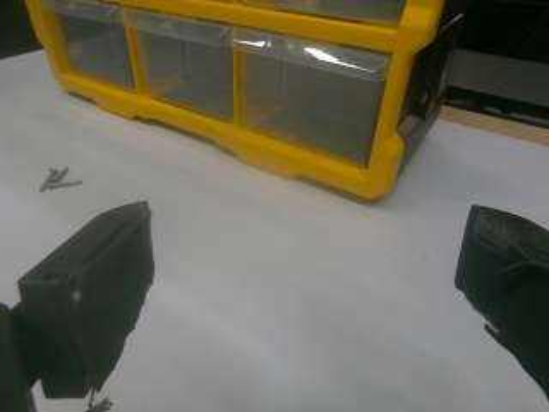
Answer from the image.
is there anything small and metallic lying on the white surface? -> yes, a few small metal pieces
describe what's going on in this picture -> a dark two-fingered gripper is held open over a white tabletop. a yellow organizer with clear plastic drawers stands at the back, and a few small metal pieces that look like screws or nails lie on the left side.
Checking: how far is the screws at pixel [55, 181] from my camera right now? A rough figure will do. -> 29 centimetres.
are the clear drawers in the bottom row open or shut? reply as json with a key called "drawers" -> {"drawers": "shut"}
Need the closer of point [54, 193] and point [88, 146] to the camera. -> Point [54, 193].
